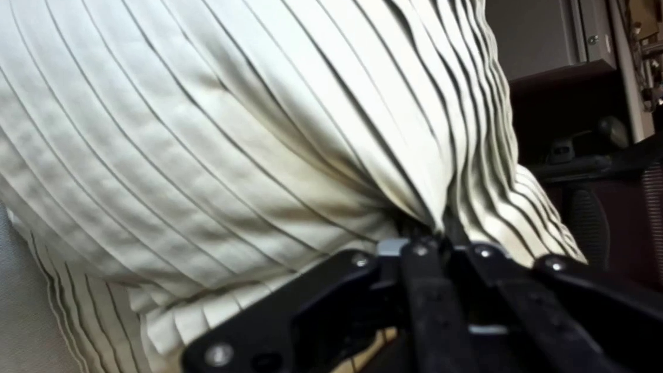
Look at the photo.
The surface at (550, 262) — depth? Measure in cm. 11.9
camera to the surface at (544, 18) distance pls
Measure in cm. 102.7
What's the distance from my viewpoint to the surface at (622, 177)? Measure in cm. 116.8
Camera-to-surface at (7, 341) range? Measure in cm. 31.7
I'm wondering how far the surface at (544, 18) is from the surface at (550, 262). Measure in cm. 109.7
Estimate the camera's range to the surface at (519, 277). Measure in cm. 10.8
